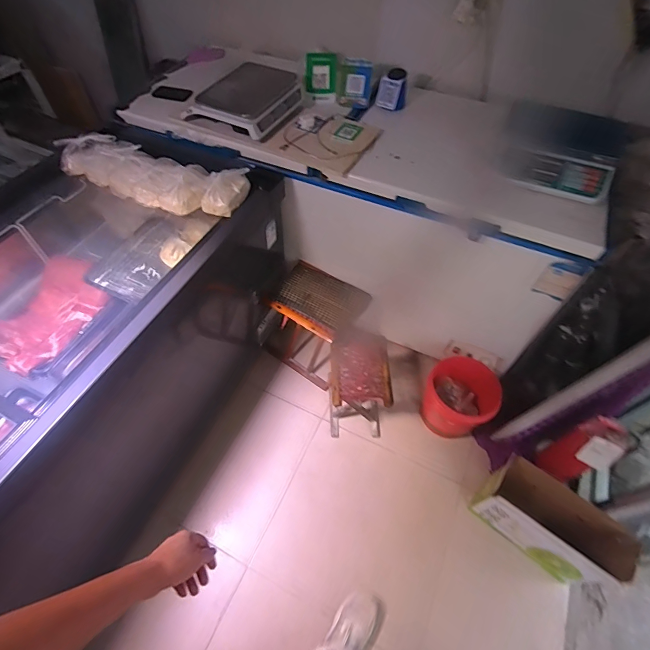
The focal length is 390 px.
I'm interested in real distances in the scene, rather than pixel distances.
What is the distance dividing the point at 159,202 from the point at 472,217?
1001 millimetres

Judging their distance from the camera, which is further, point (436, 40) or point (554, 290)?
point (436, 40)

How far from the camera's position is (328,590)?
4.651 ft

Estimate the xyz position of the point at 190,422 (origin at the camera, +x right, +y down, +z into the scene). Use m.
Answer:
(-0.596, 0.427, 1.687)

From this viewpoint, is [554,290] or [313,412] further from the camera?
[313,412]

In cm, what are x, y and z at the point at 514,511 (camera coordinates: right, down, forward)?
(67.1, 66.1, 140.7)

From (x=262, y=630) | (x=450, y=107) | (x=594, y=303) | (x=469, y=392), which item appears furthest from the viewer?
(x=469, y=392)

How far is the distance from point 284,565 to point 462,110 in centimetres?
183.8

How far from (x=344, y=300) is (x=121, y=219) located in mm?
901

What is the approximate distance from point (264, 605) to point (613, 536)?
1191mm

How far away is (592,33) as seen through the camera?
1.357 m

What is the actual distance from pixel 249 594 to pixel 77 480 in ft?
2.553

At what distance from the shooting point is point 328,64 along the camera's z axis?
1.483 meters

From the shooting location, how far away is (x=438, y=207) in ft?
4.054

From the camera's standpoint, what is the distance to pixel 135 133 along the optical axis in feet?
4.690

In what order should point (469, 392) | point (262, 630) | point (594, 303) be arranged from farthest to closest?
point (469, 392), point (262, 630), point (594, 303)

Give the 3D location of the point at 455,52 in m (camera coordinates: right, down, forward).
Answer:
(0.530, -1.109, 1.581)

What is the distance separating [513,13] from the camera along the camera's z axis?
1435 millimetres

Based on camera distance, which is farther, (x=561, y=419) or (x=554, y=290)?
(x=561, y=419)

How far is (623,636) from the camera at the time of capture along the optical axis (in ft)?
5.279

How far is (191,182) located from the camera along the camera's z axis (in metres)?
1.235

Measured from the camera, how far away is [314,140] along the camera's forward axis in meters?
1.369

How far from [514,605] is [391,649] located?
481 millimetres
